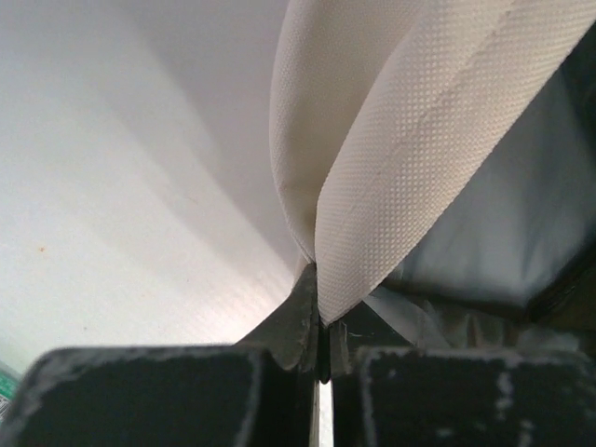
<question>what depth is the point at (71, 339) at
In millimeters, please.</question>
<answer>232</answer>
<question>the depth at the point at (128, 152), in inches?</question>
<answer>8.2</answer>
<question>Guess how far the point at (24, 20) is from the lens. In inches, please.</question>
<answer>7.3</answer>
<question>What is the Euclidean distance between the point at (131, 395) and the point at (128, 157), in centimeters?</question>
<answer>19.7</answer>
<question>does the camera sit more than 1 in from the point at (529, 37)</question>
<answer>yes</answer>
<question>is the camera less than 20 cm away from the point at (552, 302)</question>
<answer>no</answer>
